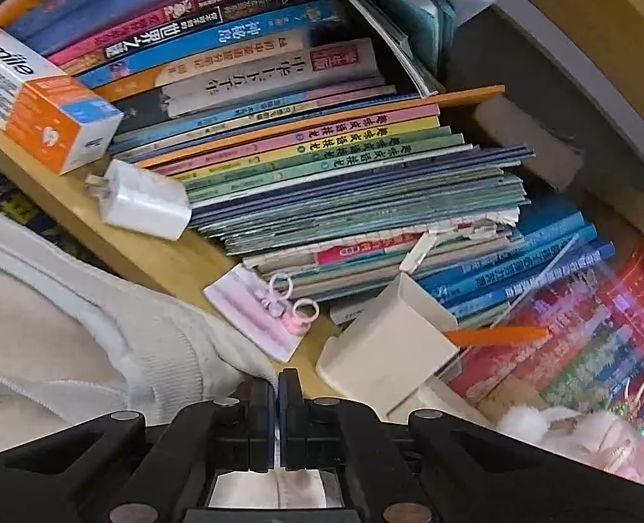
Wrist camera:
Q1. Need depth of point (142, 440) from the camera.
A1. 0.08 meters.

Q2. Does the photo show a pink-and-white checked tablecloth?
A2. Nope.

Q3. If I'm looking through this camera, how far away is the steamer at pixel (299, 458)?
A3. Not found.

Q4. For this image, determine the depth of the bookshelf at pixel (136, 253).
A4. 0.25 meters.

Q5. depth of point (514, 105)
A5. 0.30 meters.

